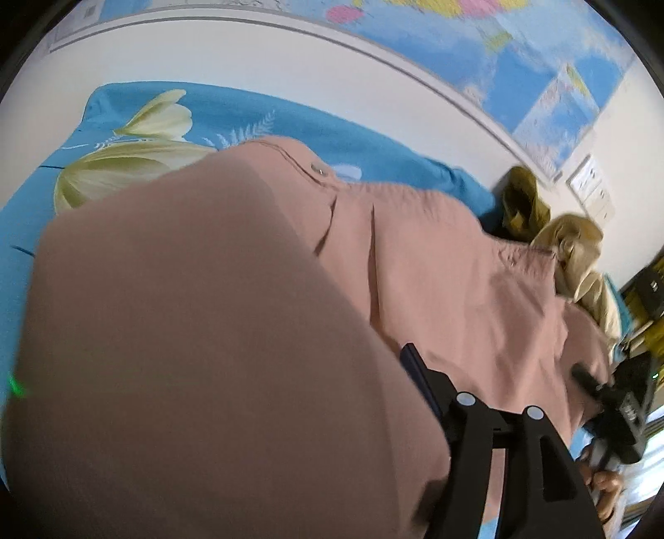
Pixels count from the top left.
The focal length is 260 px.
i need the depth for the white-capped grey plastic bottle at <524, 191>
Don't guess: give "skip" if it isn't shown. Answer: skip
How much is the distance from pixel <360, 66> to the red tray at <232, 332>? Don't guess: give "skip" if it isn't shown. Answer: skip
